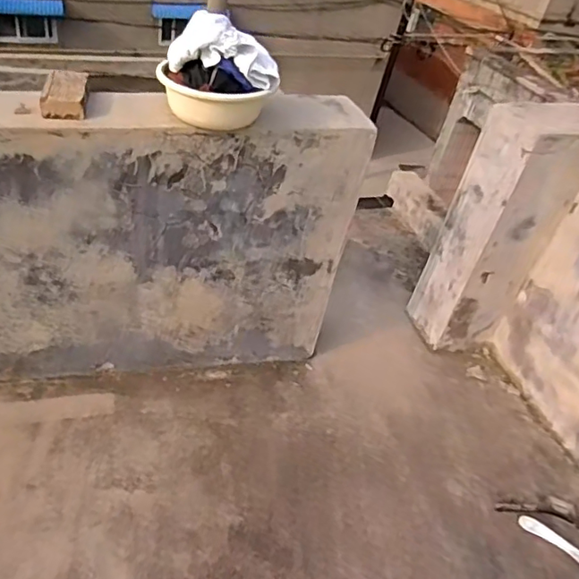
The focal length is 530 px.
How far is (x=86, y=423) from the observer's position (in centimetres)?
168.5

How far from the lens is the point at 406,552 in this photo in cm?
165.4

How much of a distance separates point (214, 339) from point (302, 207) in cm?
60.7

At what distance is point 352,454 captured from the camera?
1832 millimetres

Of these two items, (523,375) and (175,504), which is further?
(523,375)

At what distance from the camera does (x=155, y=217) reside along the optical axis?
1.548m

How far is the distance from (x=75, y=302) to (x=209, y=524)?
2.603 ft

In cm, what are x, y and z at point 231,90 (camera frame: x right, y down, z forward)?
(-15.3, -50.1, 131.7)

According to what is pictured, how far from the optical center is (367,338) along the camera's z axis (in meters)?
2.348

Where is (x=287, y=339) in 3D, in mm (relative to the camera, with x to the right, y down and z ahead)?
(-23, 186, 2052)

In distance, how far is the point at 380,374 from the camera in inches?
85.45

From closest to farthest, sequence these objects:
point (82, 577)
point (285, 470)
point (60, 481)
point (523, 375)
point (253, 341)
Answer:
point (82, 577), point (60, 481), point (285, 470), point (253, 341), point (523, 375)

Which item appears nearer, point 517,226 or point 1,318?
point 1,318

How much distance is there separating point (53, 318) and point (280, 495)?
36.03 inches

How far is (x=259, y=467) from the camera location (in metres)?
1.721

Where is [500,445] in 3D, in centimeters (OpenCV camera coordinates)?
(73.7, 55.7, 209.5)

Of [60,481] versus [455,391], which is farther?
[455,391]

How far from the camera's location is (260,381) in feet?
6.646

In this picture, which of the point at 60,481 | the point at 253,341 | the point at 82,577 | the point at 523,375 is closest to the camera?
the point at 82,577

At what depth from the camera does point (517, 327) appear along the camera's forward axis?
7.419 feet

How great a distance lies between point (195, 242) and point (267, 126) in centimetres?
42.1

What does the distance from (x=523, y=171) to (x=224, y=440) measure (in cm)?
130.9

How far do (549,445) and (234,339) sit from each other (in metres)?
1.187
